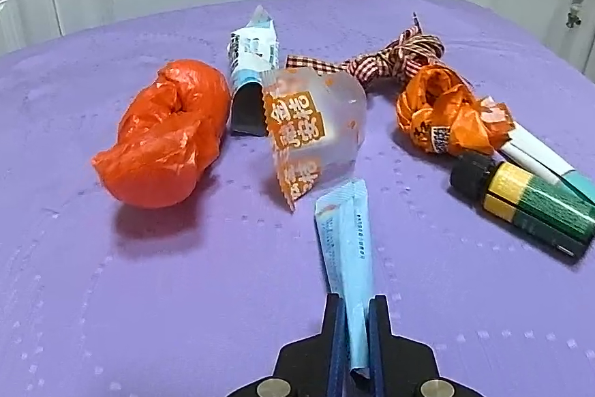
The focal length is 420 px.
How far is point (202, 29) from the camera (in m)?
0.334
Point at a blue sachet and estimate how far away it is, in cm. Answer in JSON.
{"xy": [347, 242], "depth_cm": 14.8}
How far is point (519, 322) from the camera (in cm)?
14.6
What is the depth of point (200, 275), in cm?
15.2
